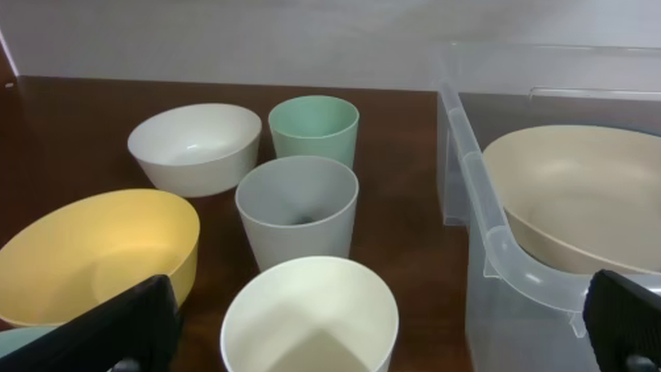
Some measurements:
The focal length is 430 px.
How wide does the hand have to open to take the white bowl near (194, 144)? Give it in metres.
0.113

